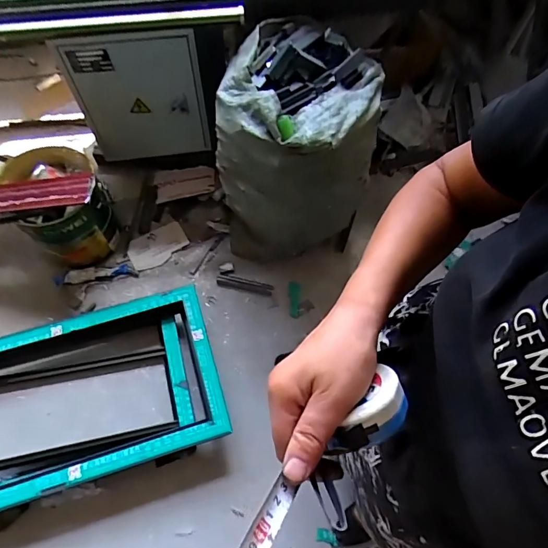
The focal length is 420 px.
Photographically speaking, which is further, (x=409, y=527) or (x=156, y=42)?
(x=156, y=42)

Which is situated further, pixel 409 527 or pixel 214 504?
pixel 214 504

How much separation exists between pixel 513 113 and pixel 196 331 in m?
1.171

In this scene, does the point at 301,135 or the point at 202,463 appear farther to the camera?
the point at 202,463

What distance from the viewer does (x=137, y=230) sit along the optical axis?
1.644m

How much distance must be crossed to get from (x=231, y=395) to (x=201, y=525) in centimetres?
38.4

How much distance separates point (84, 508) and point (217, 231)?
3.327 feet

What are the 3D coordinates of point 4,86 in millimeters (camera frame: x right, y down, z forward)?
(-1196, -830, 1852)

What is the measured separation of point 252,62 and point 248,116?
0.457 feet

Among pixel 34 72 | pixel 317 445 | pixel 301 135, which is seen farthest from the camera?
pixel 34 72

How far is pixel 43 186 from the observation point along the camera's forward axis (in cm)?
119.8

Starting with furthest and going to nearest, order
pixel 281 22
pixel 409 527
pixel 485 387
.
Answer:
1. pixel 281 22
2. pixel 409 527
3. pixel 485 387

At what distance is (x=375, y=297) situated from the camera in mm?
308

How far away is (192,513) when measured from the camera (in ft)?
4.153

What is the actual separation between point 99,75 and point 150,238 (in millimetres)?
595

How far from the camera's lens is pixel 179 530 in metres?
1.236

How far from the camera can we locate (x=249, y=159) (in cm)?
105.8

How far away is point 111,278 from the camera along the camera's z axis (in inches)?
61.48

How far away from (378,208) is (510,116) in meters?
1.275

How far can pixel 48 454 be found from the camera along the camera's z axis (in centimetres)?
127.9

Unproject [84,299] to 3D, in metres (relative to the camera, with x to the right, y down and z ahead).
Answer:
(-0.690, 0.094, 1.518)

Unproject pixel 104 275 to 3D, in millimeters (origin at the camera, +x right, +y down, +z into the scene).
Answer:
(-632, 5, 1558)

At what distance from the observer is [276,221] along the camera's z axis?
4.185 ft
